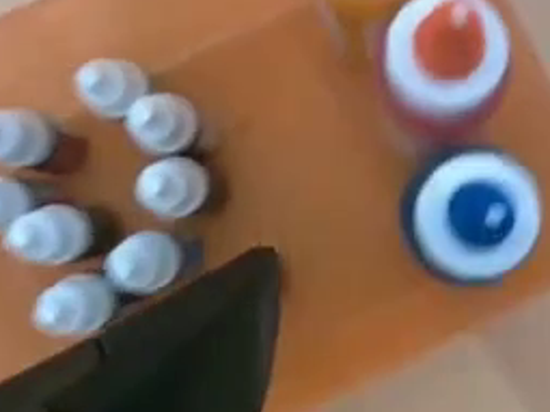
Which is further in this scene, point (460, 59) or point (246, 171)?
point (246, 171)

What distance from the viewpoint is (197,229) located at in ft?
0.835

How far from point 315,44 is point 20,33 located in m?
0.103

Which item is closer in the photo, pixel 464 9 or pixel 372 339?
pixel 464 9

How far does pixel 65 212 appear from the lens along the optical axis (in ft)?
0.740

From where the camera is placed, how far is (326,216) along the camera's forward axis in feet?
0.810

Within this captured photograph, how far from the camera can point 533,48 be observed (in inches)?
9.28

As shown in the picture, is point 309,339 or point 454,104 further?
point 309,339

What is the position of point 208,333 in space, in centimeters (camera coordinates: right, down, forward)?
(-0.7, 1.4, 8.3)

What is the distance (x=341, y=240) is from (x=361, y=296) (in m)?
0.021

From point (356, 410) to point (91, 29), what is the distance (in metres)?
0.163

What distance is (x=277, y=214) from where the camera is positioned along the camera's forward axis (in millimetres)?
250

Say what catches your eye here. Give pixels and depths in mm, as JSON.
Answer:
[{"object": "blue cap", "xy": [479, 214], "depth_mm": 141}]

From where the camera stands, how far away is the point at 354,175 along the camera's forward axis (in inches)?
9.67

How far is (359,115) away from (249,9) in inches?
2.14

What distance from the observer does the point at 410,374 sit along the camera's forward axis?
0.241 meters

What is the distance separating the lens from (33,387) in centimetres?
7.1

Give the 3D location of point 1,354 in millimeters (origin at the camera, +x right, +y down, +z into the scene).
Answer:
(-90, 50, 265)
